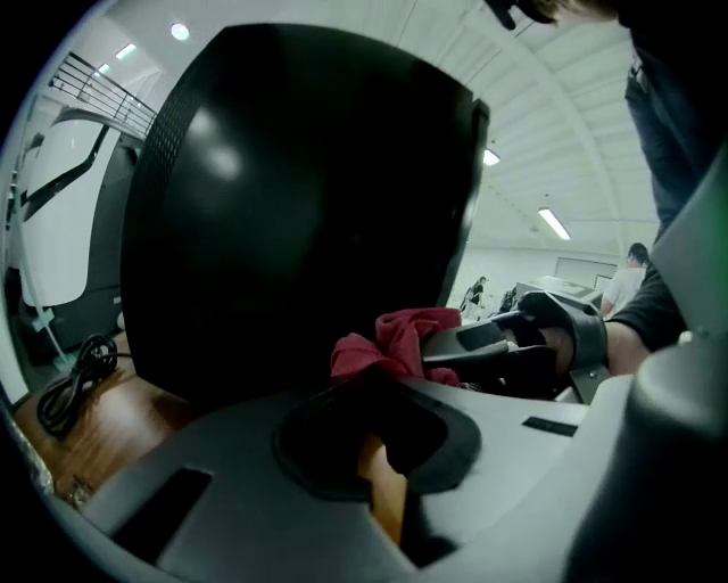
Given 200 cm, is the point at (506, 215) nearer the camera than that?
=> no
What's the distance to the point at (498, 148) from the camera position?
=> 164 cm
So how far is the point at (506, 215) from the point at (498, 148)?
=> 194 cm
